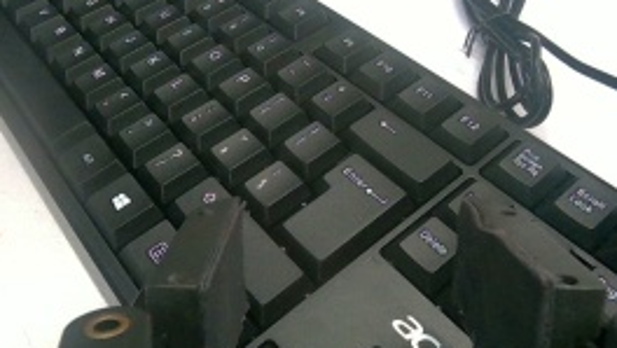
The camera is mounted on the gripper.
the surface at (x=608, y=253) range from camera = 13.2 cm
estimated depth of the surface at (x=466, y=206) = 9.7 cm
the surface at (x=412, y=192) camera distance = 15.0 cm
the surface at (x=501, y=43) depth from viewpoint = 20.5 cm
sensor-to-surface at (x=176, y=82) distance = 18.6 cm
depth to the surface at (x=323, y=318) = 12.7 cm
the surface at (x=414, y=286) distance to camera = 13.2 cm
